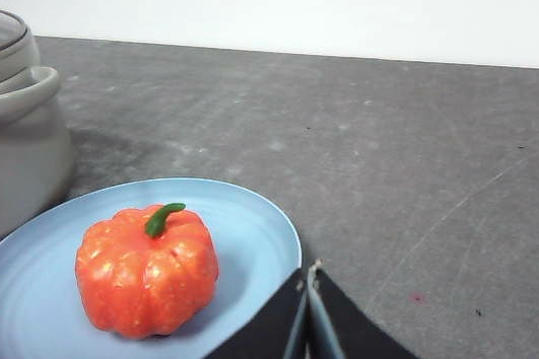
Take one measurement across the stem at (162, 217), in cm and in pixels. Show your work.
Real span ≈ 2.3 cm
Opposite edges: (147, 234), (176, 203)
Span in pixels = √((176 − 147)² + (234 − 203)²) = 42 px
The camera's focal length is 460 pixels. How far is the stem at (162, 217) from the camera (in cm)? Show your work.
Distance from the camera = focal length × real span ÷ span in pixels = 460 × 2.3 ÷ 42 = 25.2 cm
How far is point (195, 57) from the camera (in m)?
0.744
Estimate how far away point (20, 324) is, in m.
0.271
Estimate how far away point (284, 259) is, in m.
0.312
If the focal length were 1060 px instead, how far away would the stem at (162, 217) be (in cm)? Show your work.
Distance from the camera = focal length × real span ÷ span in pixels = 1060 × 2.3 ÷ 42 = 58.0 cm
